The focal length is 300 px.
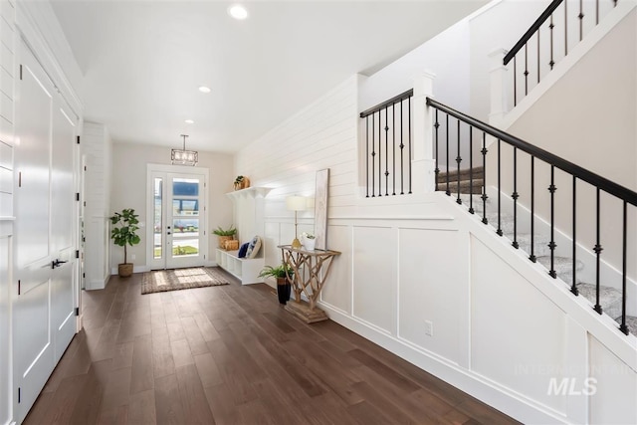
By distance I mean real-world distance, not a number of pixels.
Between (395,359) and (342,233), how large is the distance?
1521 millimetres

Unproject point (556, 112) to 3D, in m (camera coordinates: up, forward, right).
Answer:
(0.88, 2.64, 2.11)

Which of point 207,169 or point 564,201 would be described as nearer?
point 564,201

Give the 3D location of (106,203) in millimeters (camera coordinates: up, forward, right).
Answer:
(175, 5805, -4143)

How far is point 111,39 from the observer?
2.82 m

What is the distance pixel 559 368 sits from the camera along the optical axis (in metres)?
1.77

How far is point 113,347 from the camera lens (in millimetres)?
3004

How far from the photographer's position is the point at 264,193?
595 cm

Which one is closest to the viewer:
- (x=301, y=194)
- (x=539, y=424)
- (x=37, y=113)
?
(x=539, y=424)

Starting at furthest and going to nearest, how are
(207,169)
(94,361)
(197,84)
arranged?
1. (207,169)
2. (197,84)
3. (94,361)

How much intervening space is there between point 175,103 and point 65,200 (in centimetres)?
214

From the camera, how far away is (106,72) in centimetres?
345

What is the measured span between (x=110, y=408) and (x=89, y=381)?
1.76 ft

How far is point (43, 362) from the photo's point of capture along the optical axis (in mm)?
2318

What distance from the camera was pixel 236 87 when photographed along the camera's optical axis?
153 inches

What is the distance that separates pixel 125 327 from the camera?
3.53m

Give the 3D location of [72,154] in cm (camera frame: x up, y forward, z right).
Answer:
(62, 321, -265)

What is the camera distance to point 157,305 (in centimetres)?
442

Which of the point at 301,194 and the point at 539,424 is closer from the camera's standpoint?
the point at 539,424

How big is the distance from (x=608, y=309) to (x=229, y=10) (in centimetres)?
361

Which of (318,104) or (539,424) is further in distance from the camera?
(318,104)

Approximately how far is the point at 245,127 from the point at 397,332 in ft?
14.7

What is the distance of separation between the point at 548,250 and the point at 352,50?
263cm
